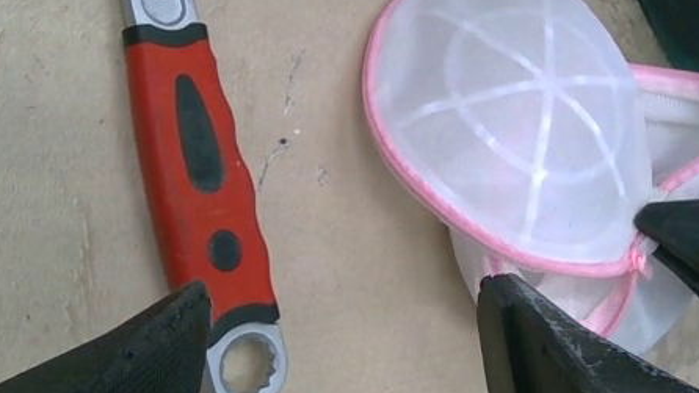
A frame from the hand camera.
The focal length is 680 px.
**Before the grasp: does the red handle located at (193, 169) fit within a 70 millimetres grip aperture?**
Yes

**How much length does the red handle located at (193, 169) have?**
102 millimetres

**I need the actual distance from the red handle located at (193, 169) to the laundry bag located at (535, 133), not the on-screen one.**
140 millimetres

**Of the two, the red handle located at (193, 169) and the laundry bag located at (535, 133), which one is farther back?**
The laundry bag

